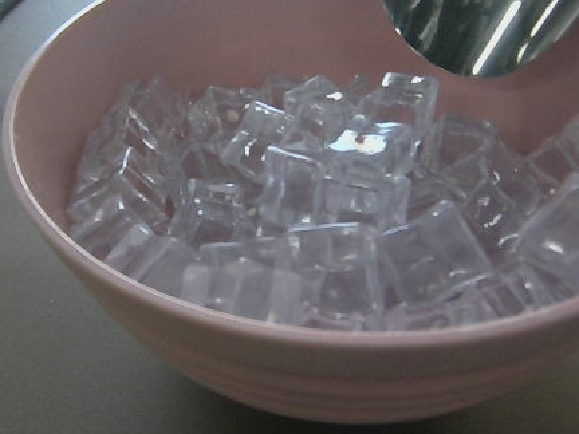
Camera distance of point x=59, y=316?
About 24.3 cm.
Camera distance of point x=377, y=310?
About 15.9 cm.
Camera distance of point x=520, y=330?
About 12.0 cm.
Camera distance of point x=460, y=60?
About 23.4 cm.
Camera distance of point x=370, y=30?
About 26.5 cm.
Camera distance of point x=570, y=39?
About 23.2 cm.
